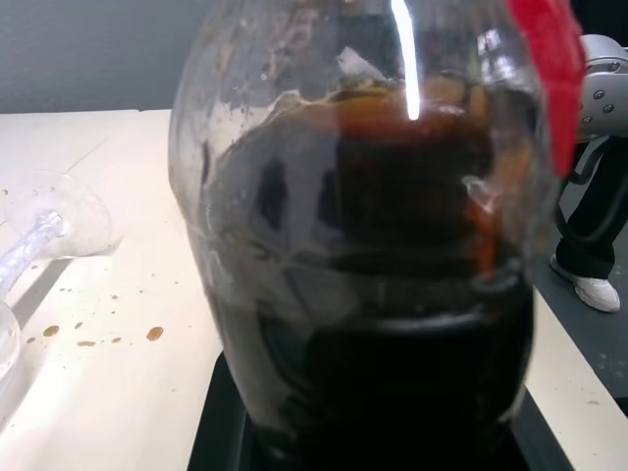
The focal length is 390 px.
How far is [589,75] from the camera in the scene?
238 millimetres

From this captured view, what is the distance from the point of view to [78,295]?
26.0cm

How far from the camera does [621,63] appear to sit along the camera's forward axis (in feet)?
0.803

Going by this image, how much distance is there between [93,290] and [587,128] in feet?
1.147

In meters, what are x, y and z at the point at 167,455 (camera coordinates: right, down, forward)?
(-0.066, 0.098, 0.170)

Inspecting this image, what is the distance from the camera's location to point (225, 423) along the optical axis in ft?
0.216

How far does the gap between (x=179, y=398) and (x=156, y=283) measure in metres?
0.098

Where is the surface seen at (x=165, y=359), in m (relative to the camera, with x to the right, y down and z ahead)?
(-0.084, 0.069, 0.215)

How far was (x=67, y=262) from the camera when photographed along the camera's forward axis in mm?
289

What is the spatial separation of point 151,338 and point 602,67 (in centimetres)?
33.2

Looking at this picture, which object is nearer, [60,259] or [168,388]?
[168,388]

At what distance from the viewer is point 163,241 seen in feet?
1.004

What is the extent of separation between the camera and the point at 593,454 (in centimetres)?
17.7

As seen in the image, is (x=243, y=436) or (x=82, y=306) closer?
(x=243, y=436)

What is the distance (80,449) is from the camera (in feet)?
0.571

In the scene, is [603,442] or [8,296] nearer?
[603,442]

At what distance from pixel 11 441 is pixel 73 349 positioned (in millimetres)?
54

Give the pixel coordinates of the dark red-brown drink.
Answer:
[372, 324]
